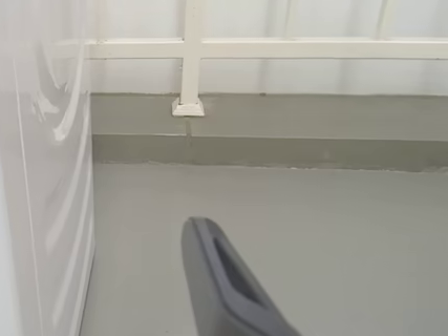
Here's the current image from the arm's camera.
How far back from the lens is the white railing located at column 337, row 49? [inches] Leave out the unit.
49.1
Which sits in front relative to the camera, pixel column 302, row 245 or pixel column 134, row 110?
pixel column 302, row 245
How much further away from here is pixel column 417, row 156 than pixel column 396, row 241? [inches] Leave out the unit.
8.9
What is the depth value of pixel column 181, row 107? [inches] Leave out the unit.
48.2
Distance of pixel column 389, row 318 from camera < 41 inches? True or false?
true
Can you tell how far pixel column 393, row 317 is from the camera? [inches] Leave out the unit.
32.5
